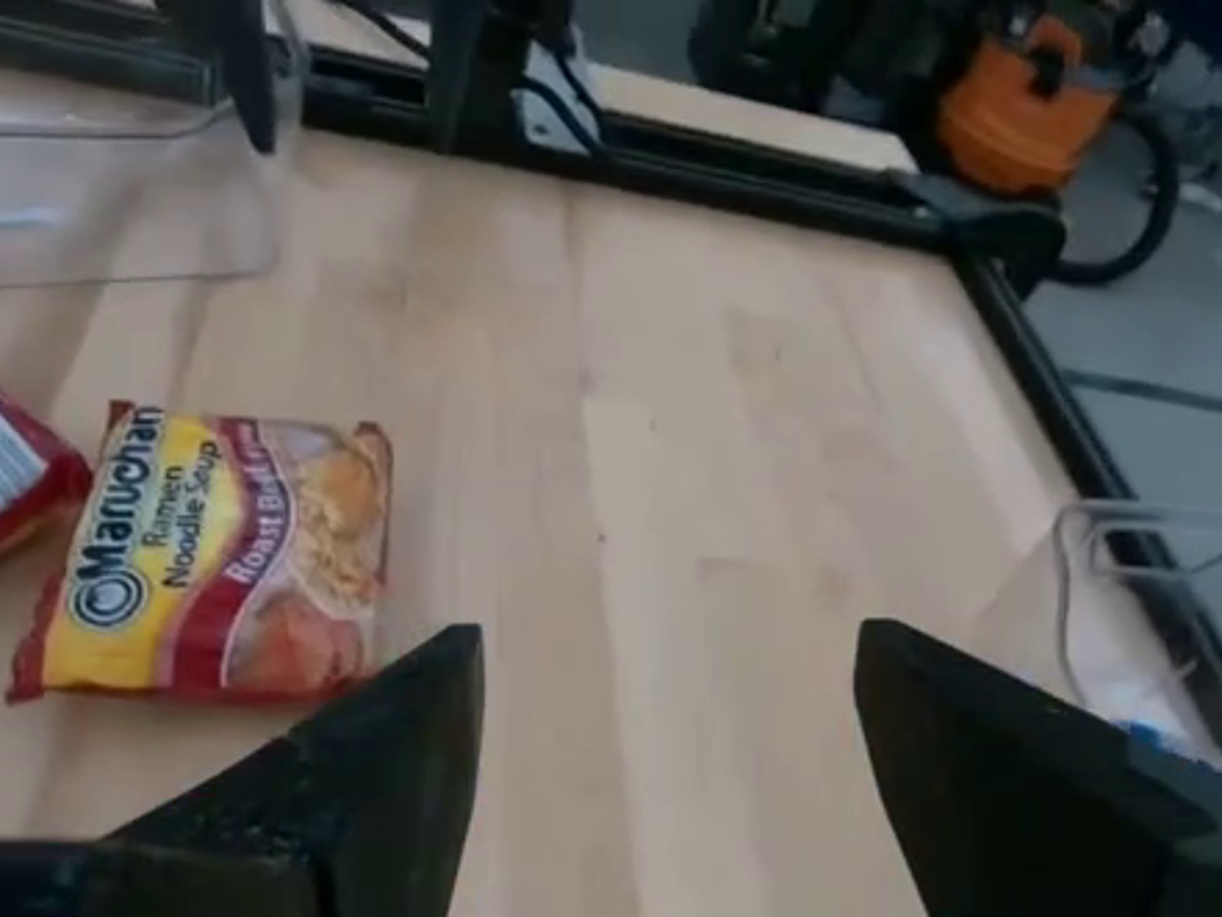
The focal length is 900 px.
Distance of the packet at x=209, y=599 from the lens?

Estimated at 28.9 centimetres.

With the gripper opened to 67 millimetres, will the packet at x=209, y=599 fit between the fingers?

no

